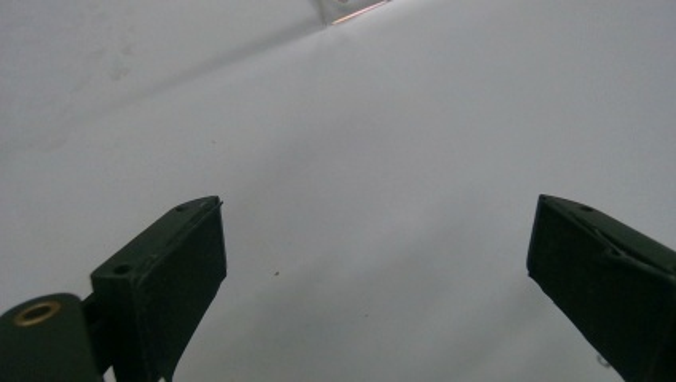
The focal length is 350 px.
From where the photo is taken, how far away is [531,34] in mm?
192

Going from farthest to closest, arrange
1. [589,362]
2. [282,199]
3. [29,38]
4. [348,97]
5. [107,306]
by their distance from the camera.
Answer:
[29,38] > [348,97] > [282,199] > [589,362] > [107,306]

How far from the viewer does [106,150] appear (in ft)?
0.564

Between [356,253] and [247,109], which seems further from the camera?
[247,109]

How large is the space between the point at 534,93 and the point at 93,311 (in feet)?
0.625

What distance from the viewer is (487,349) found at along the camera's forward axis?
0.112 meters

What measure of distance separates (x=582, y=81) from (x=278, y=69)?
15.7cm

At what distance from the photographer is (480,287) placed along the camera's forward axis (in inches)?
4.81

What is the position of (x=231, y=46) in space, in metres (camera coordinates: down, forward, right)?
(-0.087, 0.208, -0.063)

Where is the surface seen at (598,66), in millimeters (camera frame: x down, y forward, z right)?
(-64, 175, 134)

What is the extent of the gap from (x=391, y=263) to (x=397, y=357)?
3.2cm

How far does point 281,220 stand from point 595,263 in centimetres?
10.5

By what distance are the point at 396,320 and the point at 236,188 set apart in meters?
0.086

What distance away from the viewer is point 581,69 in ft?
0.573

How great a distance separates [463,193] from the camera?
0.143m

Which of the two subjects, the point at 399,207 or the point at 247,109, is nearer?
the point at 399,207

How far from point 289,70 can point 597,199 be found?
0.158 meters

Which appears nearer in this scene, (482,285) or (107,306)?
(107,306)

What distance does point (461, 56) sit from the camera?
0.187 metres

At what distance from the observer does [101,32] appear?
8.98 inches

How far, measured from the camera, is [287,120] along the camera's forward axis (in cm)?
17.2

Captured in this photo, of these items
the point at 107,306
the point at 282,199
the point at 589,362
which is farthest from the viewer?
the point at 282,199

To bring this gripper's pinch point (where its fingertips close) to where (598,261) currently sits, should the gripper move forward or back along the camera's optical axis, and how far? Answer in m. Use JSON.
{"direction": "back", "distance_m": 0.043}

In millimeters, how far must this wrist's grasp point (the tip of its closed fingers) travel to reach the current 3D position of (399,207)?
33

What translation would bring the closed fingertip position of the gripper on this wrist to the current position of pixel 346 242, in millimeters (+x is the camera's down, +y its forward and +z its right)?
(14, 23, -7)

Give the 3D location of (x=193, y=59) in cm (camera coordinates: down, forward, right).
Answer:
(-7.8, 20.5, -8.5)

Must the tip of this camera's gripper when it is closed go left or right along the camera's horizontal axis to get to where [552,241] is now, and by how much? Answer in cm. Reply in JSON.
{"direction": "right", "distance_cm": 4.2}
